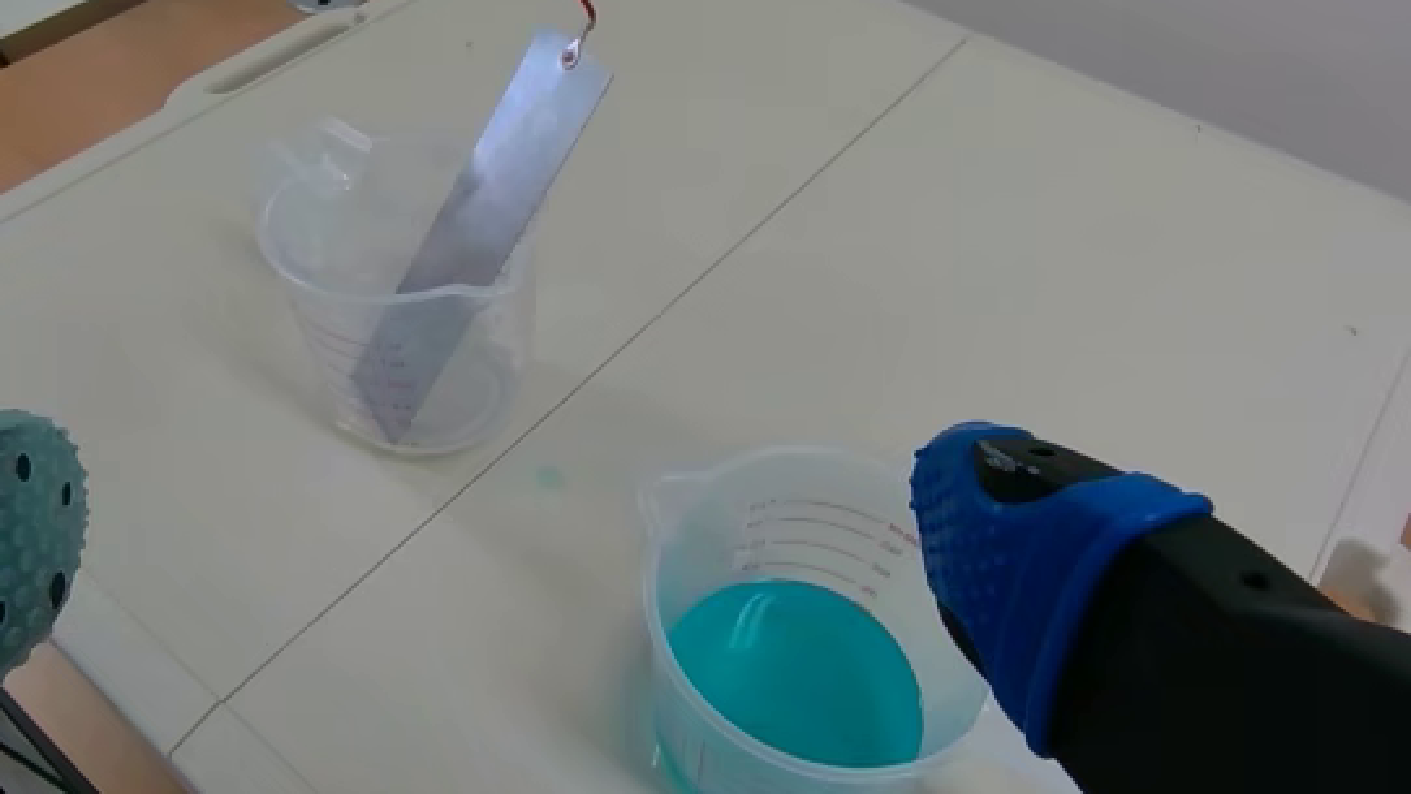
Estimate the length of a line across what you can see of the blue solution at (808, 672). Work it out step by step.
Real span ≈ 7.9 cm
Edge pixels: (685, 610), (922, 729)
Span in the image = sqrt((922 - 685)^2 + (729 - 610)^2) = 265 px
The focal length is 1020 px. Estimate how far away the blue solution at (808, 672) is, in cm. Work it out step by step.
Distance = focal length * real span / span in the image = 1020 * 7.9 / 265 = 30.4 cm
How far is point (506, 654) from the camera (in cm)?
33.6
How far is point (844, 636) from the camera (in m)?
0.316
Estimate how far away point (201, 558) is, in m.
0.353
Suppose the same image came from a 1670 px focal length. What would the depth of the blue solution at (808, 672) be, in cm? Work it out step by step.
Distance = focal length * real span / span in the image = 1670 * 7.9 / 265 = 49.8 cm
